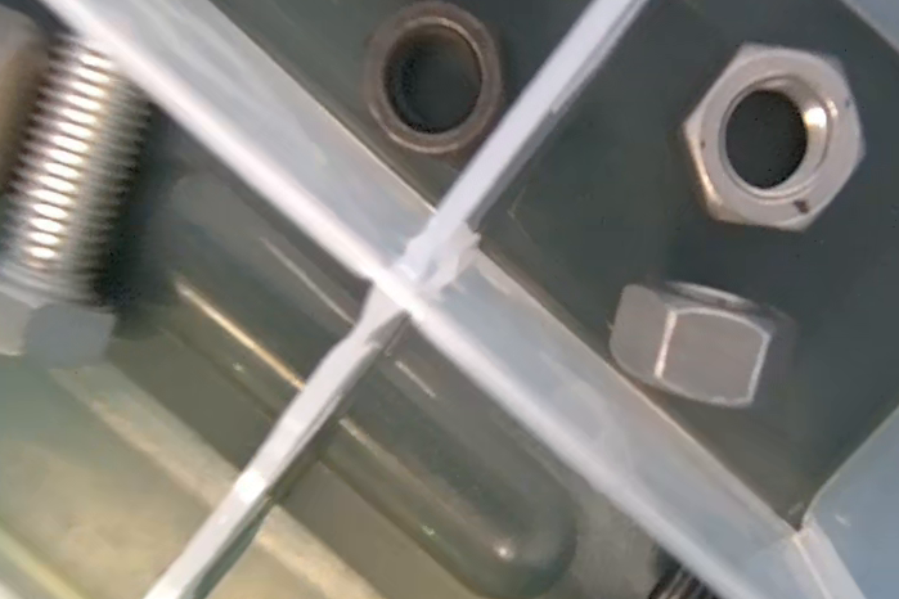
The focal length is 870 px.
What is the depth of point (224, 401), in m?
0.151
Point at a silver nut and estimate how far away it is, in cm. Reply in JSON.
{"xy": [796, 192], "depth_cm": 12.6}
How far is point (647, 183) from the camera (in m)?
0.138
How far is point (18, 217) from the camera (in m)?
0.131
